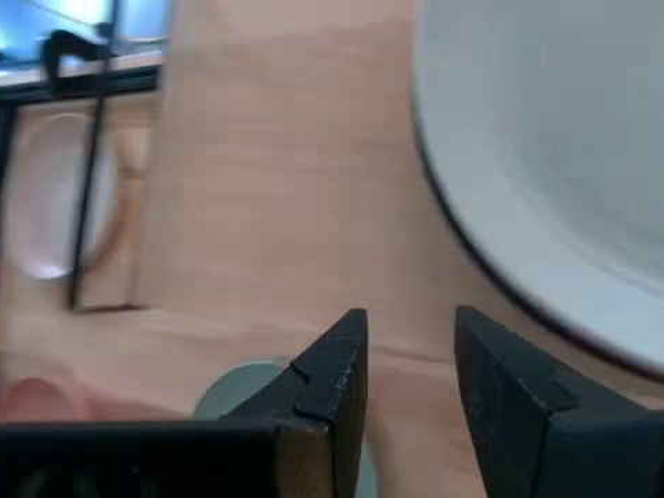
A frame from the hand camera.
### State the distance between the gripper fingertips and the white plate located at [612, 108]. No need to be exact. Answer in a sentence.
It measures 4 inches.

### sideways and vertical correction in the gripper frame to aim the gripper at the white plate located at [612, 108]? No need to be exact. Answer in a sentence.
You'd move 3 inches to the right and 2 inches up.

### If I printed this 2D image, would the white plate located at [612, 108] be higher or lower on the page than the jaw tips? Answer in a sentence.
In the 2D image, the white plate located at [612, 108] appears higher than the jaw tips.

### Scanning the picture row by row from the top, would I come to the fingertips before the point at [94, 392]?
Yes.

